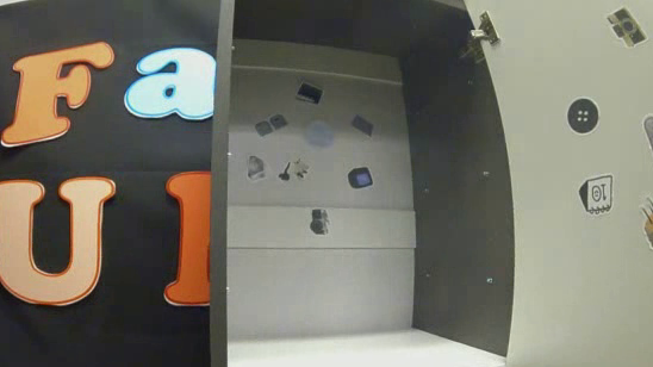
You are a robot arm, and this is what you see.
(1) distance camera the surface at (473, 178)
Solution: 55.0 cm
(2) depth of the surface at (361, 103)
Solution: 76.3 cm
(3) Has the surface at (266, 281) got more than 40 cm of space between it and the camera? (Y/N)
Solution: Y
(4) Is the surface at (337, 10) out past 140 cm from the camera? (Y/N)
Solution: N
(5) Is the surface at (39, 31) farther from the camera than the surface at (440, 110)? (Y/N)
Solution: Y
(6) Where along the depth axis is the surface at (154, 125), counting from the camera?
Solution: 81.9 cm
